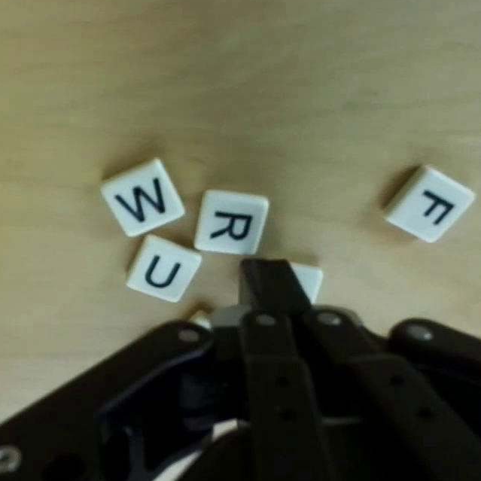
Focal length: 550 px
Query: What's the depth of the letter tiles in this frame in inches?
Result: About 6 inches
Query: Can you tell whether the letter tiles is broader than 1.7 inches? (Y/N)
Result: N
